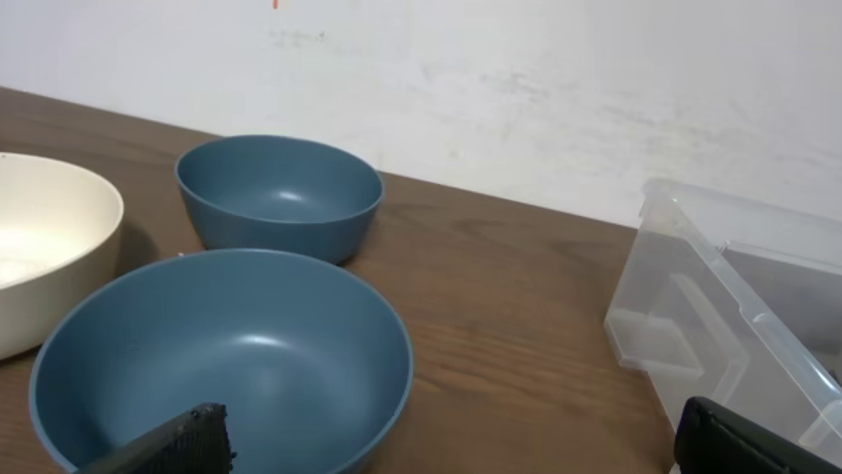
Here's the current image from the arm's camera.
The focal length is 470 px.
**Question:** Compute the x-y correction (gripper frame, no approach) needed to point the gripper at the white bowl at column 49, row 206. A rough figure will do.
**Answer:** left 0.29 meters, down 0.04 meters

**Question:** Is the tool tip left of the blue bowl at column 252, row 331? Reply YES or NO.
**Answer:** NO

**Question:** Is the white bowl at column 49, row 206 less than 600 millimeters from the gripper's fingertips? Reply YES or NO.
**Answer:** YES

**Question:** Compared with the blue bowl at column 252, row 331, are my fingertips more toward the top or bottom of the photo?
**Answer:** bottom

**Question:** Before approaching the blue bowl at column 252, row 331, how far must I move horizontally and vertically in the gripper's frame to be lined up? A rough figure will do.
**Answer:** left 0.13 meters, down 0.11 meters

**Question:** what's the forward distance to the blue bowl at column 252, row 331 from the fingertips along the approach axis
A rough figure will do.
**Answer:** 0.19 meters

